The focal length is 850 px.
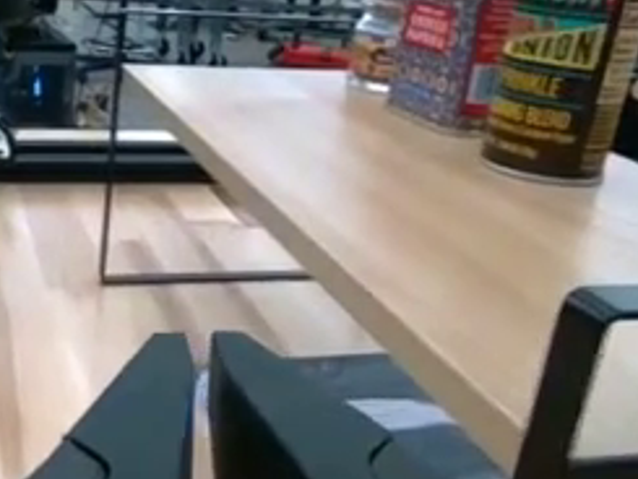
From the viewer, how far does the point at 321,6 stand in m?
5.078

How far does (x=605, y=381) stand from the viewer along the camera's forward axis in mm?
210

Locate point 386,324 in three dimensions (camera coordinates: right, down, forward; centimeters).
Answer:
(1.6, 2.2, 23.3)

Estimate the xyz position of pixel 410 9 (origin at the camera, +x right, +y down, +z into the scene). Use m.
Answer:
(0.044, -0.117, 0.455)

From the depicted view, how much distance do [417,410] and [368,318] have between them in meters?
0.230

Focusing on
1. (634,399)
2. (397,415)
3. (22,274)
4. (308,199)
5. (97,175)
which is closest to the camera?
(634,399)

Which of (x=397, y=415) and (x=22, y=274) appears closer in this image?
(x=397, y=415)

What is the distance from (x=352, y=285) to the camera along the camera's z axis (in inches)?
9.78

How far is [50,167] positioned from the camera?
72.3cm

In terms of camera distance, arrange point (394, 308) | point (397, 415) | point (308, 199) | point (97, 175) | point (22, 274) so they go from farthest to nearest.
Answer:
point (97, 175) → point (22, 274) → point (397, 415) → point (308, 199) → point (394, 308)

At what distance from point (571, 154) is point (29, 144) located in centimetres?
54.3

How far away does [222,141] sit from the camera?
0.368 meters

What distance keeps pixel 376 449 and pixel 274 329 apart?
45.3cm

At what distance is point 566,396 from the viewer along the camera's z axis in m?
0.176

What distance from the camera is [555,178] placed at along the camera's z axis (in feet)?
1.221

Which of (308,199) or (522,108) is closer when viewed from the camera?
(308,199)

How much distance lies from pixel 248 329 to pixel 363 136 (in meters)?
0.168

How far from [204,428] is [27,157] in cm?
41.4

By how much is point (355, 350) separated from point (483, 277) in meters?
0.266

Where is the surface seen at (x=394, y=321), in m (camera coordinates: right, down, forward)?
(0.018, 0.021, 0.229)

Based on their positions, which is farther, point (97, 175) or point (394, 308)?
point (97, 175)

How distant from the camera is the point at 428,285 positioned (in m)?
0.250

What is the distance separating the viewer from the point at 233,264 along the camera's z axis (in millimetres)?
614
